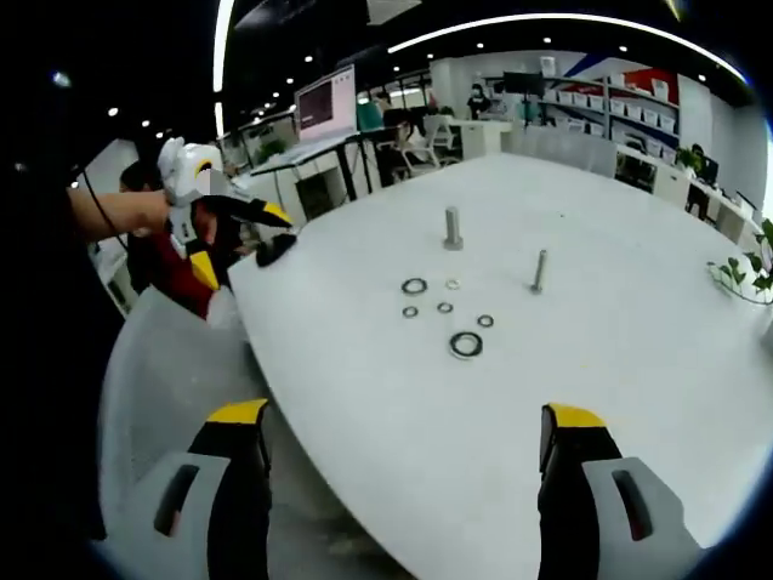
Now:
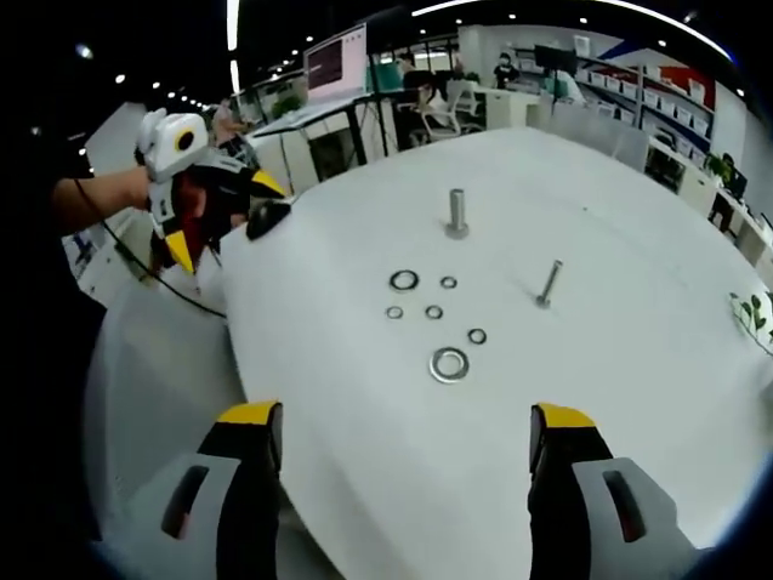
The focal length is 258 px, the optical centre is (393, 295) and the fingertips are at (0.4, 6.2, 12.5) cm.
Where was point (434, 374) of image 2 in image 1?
[453, 353]
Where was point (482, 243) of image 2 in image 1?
[477, 251]
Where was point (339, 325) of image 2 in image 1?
[359, 327]
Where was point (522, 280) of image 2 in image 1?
[516, 275]
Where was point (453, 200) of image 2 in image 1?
[448, 218]
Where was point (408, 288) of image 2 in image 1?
[419, 291]
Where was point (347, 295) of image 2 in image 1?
[364, 302]
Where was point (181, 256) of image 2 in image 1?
[206, 273]
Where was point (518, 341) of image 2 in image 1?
[521, 321]
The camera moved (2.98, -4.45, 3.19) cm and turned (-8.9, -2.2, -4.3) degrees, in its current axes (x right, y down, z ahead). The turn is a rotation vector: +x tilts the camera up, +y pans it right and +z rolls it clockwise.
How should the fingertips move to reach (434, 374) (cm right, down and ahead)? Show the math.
In image 1: (453, 353)
Lens distortion: small
Corrected for the turn = (453, 353) rotated by (8.9, 2.2, 4.3) degrees = (459, 317)
Shift in y = 317 - 374 = -57 px
Pixels from centre = 317 - 295 = 22 px
Depth = (focal length × move down - pixels from centre × move ahead) / shift = (258 × (-4.45) - 22 × 3.19) / (-57) = (-1148.1 - 70.18) / (-57) = -1218.28 / (-57) = 21.4 cm
Right of the camera ≈ 3.5 cm
Down from the camera ≈ 6.8 cm
Offset = (right, down, depth) - fingertips = (3.5, 6.8, 21.4) - (0.4, 6.2, 12.5) = (3.1, 0.6, 8.9) cm
Would the fingertips close on that exact spot? no
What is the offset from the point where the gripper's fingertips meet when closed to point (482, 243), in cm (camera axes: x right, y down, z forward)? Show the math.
In image 1: (477, 251)
Lens distortion: small
Corrected for the turn = (477, 251) rotated by (8.9, 2.2, 4.3) degrees = (496, 215)
Shift in y = 215 - 243 = -28 px
Pixels from centre = 215 - 295 = -80 px
Depth = (focal length × move down - pixels from centre × move ahead) / shift = (258 × (-4.45) - (-80) × 3.19) / (-28) = (-1148.1 - (-255.2)) / (-28) = -892.9 / (-28) = 31.9 cm
Right of the camera ≈ 11.6 cm
Down from the camera ≈ -6.9 cm
Offset = (right, down, depth) - fingertips = (11.6, -6.9, 31.9) - (0.4, 6.2, 12.5) = (11.2, -13.1, 19.4) cm
Would the fingertips close on that exact spot? no
